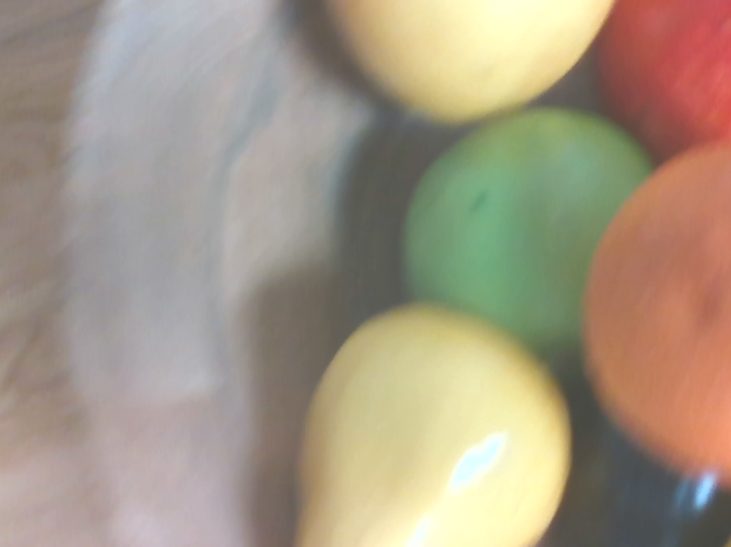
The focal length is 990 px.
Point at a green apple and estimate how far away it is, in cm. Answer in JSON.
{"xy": [523, 225], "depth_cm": 25.5}
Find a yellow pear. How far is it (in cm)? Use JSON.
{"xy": [431, 482], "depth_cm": 22.7}
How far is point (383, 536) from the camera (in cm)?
22.7
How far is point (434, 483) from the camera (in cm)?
22.7
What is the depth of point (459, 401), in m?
0.232
